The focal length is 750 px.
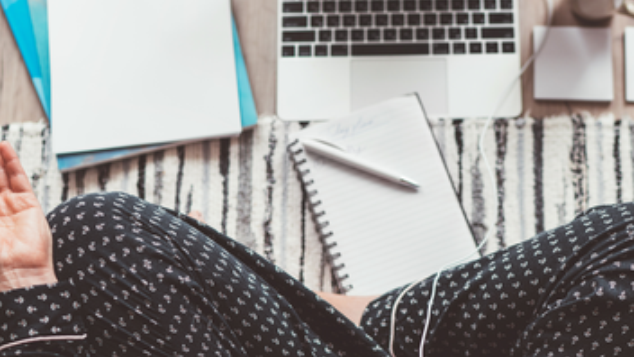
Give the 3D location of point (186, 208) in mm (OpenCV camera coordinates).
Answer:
(-182, 42, 1080)

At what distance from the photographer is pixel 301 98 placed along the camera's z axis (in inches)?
41.6

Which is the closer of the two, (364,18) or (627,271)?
(627,271)

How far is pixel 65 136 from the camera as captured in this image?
1074mm

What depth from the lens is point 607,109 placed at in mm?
1044

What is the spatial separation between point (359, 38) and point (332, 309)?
40cm

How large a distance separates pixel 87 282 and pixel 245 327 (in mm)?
167

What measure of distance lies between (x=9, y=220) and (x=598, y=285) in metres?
0.61

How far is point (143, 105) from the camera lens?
107 cm

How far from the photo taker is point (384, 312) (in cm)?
86

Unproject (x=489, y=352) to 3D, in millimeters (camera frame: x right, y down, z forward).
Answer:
(190, 192, 816)

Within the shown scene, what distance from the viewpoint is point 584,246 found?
2.57 feet

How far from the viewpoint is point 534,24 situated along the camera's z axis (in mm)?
1057

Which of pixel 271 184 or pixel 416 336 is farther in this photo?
pixel 271 184

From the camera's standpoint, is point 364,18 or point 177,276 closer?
point 177,276

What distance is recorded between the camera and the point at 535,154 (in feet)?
3.43

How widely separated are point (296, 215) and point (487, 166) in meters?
0.28

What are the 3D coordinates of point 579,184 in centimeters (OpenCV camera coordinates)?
(37, 1, 104)

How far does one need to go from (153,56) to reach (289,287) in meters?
0.41

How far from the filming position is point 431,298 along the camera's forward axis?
32.8 inches

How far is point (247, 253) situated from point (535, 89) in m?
0.47
